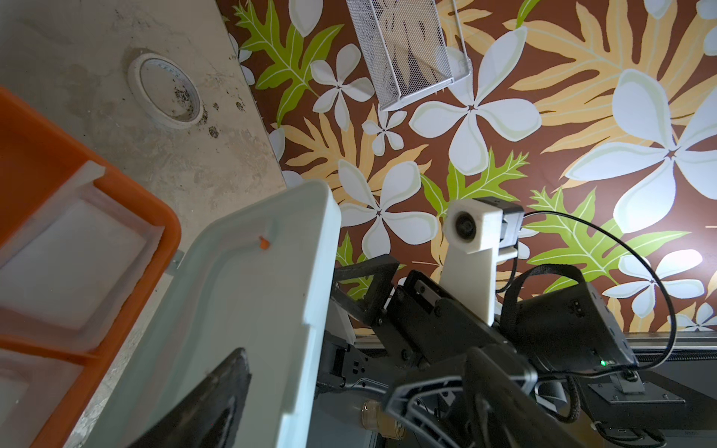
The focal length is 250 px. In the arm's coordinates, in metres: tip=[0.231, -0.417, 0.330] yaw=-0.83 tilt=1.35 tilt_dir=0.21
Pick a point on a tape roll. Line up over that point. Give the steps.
Tape roll: at (165, 91)
Spot straight below the gripper: (85, 370)
Error right in the picture ≈ -0.006 m, after correcting for the viewing angle (in raw pixels, the point is right of the landing spot)
Error up in the picture ≈ 0.333 m
Picture right, in the arm's axes = (cos(yaw), sin(yaw)) = (cos(-0.83), sin(-0.83)) = (0.675, -0.738)
Picture up, in the arm's axes = (-sin(yaw), cos(yaw)) = (0.738, 0.675)
Move = error right × picture right + error up × picture up = -0.006 × (0.675, -0.738) + 0.333 × (0.738, 0.675) = (0.242, 0.229) m
Target = tip + move = (0.231, -0.417) + (0.242, 0.229) = (0.473, -0.188) m
Distance to move = √(0.242² + 0.229²) = 0.333 m
Lined up to begin with (within 0.02 m)? 0.333 ≥ 0.02, so no
